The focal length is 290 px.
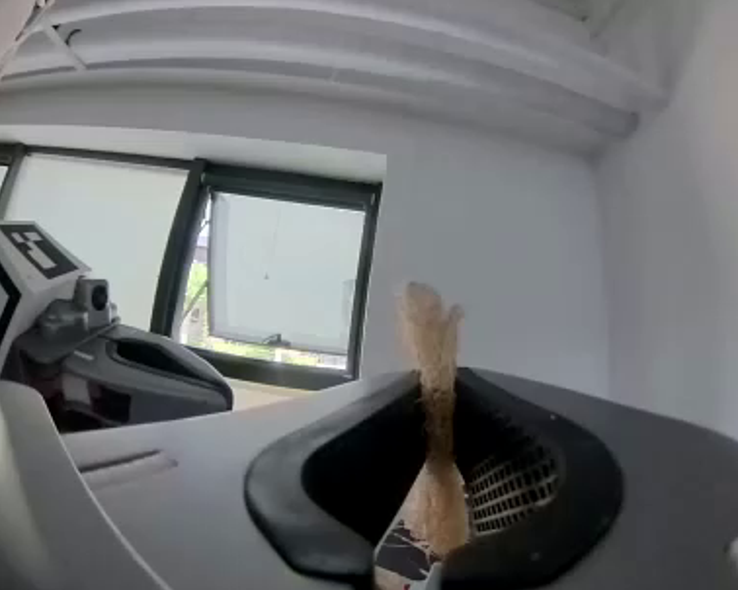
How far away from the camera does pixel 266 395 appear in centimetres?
134.4

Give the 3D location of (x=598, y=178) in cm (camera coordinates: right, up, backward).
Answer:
(104.2, 49.8, -101.7)

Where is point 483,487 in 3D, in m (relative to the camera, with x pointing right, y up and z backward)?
(0.035, -0.068, -0.092)

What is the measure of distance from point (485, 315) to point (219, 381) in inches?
38.94

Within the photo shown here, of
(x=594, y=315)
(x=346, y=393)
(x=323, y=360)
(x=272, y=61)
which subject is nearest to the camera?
(x=346, y=393)

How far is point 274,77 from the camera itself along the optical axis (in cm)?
95.2

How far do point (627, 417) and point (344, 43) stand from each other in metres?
1.102

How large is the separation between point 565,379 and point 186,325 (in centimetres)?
173.1

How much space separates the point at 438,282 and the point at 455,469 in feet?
3.192

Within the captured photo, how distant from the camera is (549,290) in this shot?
1035 millimetres

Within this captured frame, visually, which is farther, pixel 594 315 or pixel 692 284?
pixel 594 315

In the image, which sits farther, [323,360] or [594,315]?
[323,360]

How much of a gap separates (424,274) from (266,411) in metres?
1.005

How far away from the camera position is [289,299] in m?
1.514

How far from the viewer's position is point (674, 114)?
0.546 metres

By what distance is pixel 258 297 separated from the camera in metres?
1.524

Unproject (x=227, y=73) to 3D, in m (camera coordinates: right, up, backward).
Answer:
(-0.613, 0.829, -0.951)

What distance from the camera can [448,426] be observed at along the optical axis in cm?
10.6

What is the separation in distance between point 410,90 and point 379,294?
0.754 metres

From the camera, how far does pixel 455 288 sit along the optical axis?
1049mm

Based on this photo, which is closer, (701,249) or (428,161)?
(701,249)

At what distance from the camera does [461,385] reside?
3.86 inches

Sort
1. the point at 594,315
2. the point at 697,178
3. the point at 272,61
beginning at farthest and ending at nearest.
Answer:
the point at 594,315 > the point at 272,61 > the point at 697,178
